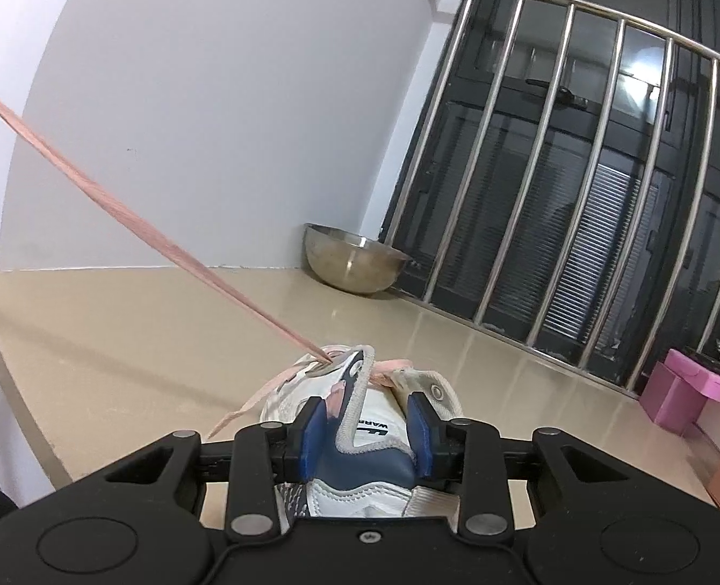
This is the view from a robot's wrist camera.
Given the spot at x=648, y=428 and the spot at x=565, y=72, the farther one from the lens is the spot at x=565, y=72.
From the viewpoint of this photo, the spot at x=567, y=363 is 76.8cm away.
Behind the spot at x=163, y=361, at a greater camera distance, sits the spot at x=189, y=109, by 18.3cm.
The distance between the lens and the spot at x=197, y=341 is 37.0cm.
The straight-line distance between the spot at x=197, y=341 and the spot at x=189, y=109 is 34.3cm.
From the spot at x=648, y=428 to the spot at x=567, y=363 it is 25.9cm.
